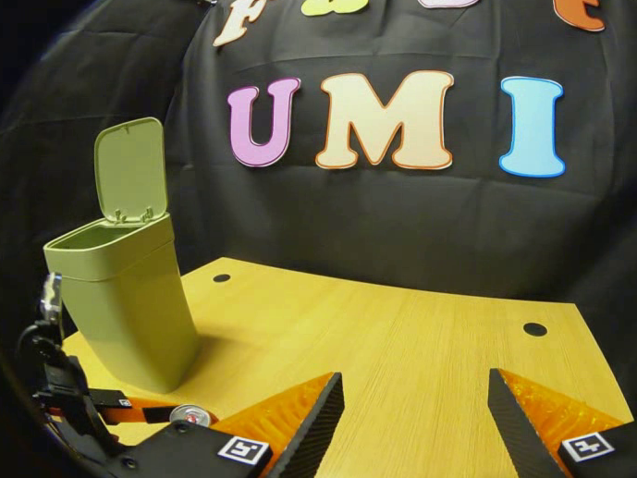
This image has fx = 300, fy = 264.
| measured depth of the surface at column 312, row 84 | 30.2 inches. |
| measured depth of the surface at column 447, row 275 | 27.0 inches. |
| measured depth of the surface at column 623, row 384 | 18.2 inches. |
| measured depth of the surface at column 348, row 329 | 22.1 inches. |
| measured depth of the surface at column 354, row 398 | 14.7 inches. |
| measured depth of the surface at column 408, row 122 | 25.9 inches. |
